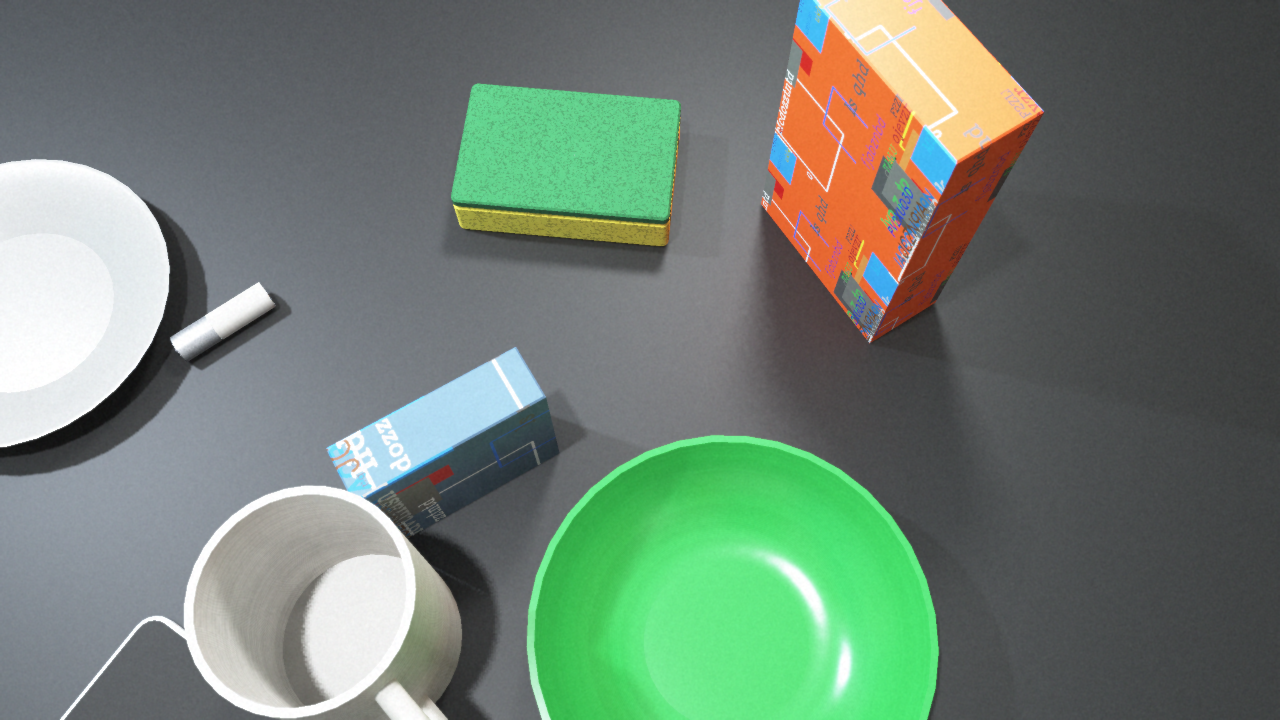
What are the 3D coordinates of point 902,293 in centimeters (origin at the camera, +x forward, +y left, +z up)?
(50.3, -11.9, 3.0)

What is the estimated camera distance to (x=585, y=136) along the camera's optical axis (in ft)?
1.834

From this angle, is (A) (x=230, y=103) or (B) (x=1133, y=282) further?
(A) (x=230, y=103)

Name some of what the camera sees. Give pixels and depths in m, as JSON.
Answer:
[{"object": "box", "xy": [450, 445], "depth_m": 0.447}, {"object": "sponge", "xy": [568, 164], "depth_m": 0.553}]

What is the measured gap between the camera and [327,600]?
498 mm

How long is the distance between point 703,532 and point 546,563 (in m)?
0.079

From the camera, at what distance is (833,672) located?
48.4cm

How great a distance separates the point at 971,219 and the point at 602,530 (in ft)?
0.680

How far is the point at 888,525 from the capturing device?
475 millimetres

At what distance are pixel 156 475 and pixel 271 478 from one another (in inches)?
2.15

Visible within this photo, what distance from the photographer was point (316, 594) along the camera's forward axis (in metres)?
0.499

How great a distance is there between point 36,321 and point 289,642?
0.696ft

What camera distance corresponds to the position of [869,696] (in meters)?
0.470

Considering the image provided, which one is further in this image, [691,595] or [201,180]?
[201,180]

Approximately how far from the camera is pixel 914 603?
0.467 m

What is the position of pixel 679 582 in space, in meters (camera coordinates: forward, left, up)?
(0.501, -0.018, -0.100)

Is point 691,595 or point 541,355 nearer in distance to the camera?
point 691,595

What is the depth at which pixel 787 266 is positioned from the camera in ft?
1.852
